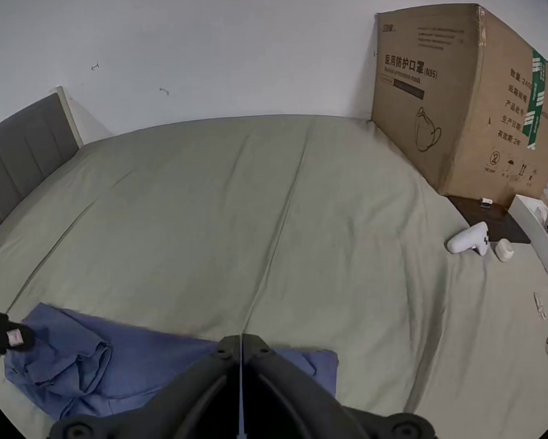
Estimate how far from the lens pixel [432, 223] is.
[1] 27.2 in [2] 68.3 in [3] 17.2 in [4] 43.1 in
3
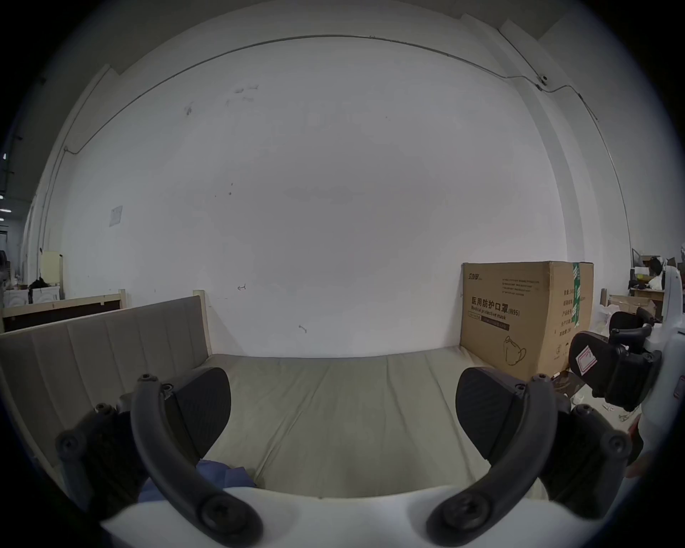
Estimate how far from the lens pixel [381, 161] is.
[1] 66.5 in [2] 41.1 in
2
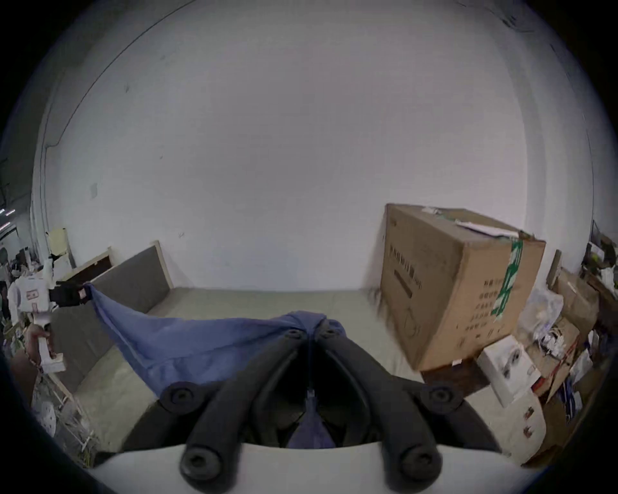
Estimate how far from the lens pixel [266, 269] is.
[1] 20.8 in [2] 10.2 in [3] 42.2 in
3
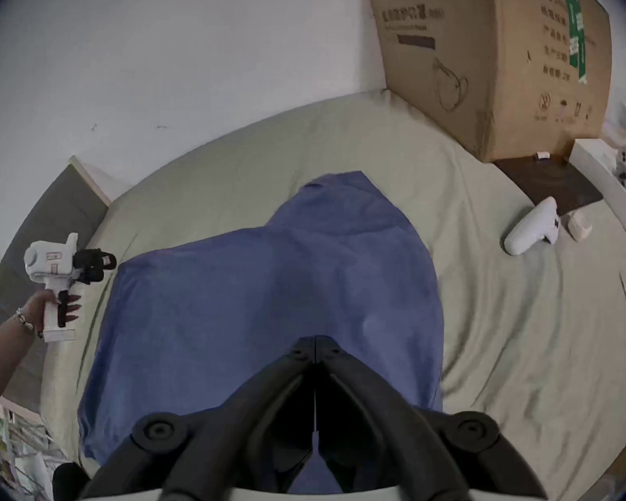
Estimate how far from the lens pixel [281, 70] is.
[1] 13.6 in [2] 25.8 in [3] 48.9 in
2
